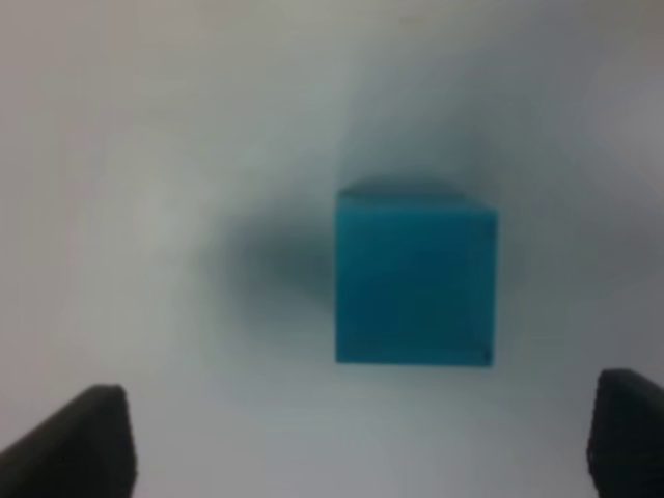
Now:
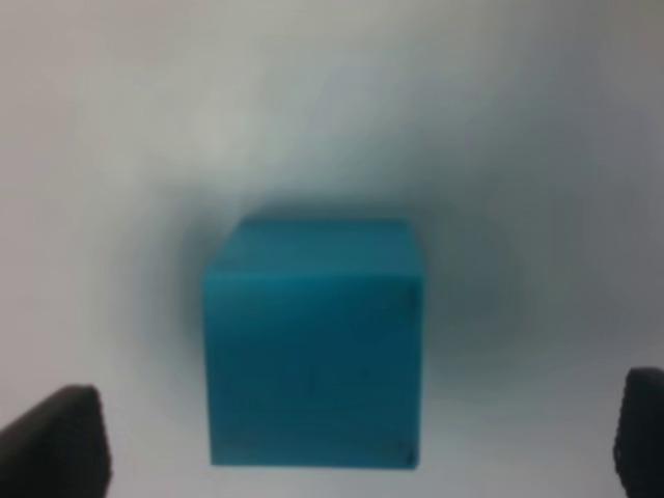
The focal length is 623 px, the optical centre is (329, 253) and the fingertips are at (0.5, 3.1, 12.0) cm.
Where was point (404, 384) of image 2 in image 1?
[483, 298]
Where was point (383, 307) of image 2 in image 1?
[469, 239]
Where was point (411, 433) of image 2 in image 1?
[488, 336]
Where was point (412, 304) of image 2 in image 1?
[490, 233]
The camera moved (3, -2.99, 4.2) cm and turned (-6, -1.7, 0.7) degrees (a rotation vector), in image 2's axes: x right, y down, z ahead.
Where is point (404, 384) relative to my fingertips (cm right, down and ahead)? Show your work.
Same point in image 1: (483, 298)
Lens distortion: small
Corrected for the turn = (483, 298) rotated by (6, 1.7, -0.7) degrees = (503, 231)
Disparity in y = 231 - 384 = -153 px
Pixels from centre = 231 - 253 = -22 px
Depth = (focal length * move down - pixels from centre * move ahead) / disparity = (623 * (-2.99) - (-22) * 4.2) / (-153) = (-1862.77 - (-92.4)) / (-153) = -1770.37 / (-153) = 11.6 cm
Right of the camera = (x - centre x) * depth / focal length = (404 - 329) * 11.6 / 623 = 1.4 cm
Down from the camera = (y - centre y) * depth / focal length = (384 - 253) * 11.6 / 623 = 2.4 cm
Offset = (right, down, depth) - fingertips = (1.4, 2.4, 11.6) - (0.5, 3.1, 12.0) = (0.9, -0.7, -0.4) cm
If I closed now, would that point be between the fingertips? yes
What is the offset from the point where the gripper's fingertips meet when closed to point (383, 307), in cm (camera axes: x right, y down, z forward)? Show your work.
Same point in image 1: (469, 239)
Lens distortion: small
Corrected for the turn = (469, 239) rotated by (6, 1.7, -0.7) degrees = (489, 171)
Disparity in y = 171 - 307 = -136 px
Pixels from centre = 171 - 253 = -82 px
Depth = (focal length * move down - pixels from centre * move ahead) / disparity = (623 * (-2.99) - (-82) * 4.2) / (-136) = (-1862.77 - (-344.4)) / (-136) = -1518.37 / (-136) = 11.2 cm
Right of the camera = (x - centre x) * depth / focal length = (383 - 329) * 11.2 / 623 = 1.0 cm
Down from the camera = (y - centre y) * depth / focal length = (307 - 253) * 11.2 / 623 = 1.0 cm
Offset = (right, down, depth) - fingertips = (1.0, 1.0, 11.2) - (0.5, 3.1, 12.0) = (0.5, -2.1, -0.8) cm
If I closed now, would that point be between the fingertips? no
